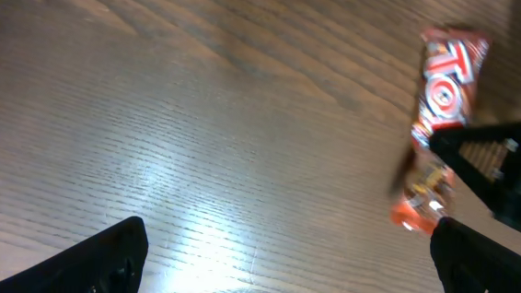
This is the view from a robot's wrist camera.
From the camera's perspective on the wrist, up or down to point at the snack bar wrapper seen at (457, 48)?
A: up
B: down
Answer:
A
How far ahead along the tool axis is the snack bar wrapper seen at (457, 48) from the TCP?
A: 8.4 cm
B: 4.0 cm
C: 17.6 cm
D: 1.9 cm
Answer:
C
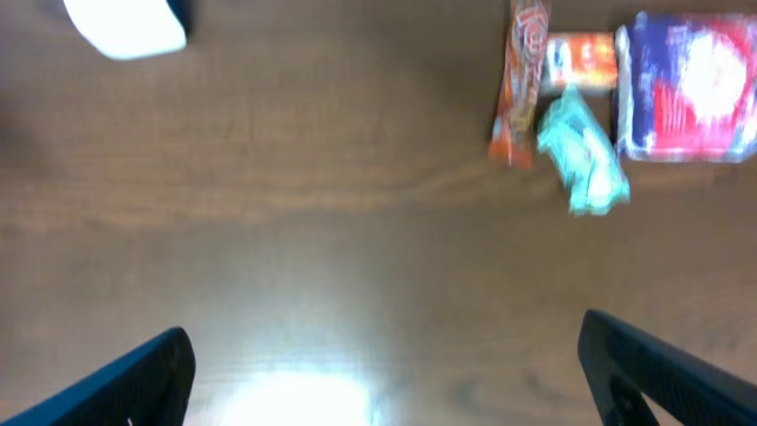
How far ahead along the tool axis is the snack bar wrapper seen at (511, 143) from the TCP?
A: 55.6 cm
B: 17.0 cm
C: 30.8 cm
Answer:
C
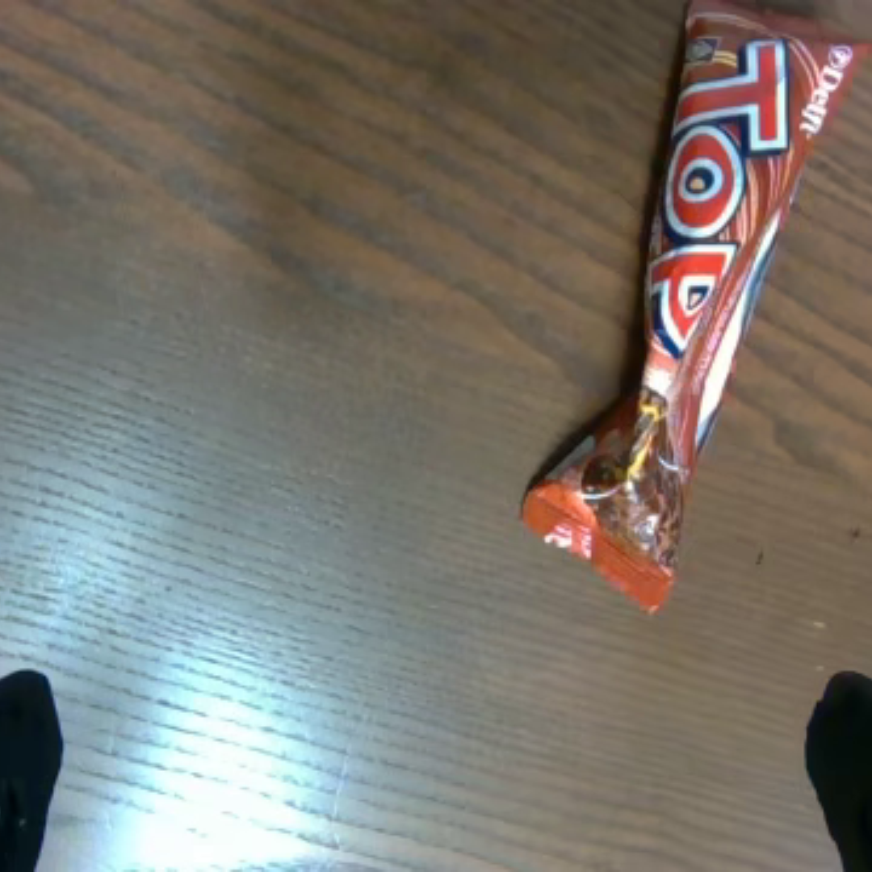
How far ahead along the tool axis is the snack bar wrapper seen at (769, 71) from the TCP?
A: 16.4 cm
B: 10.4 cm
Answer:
A
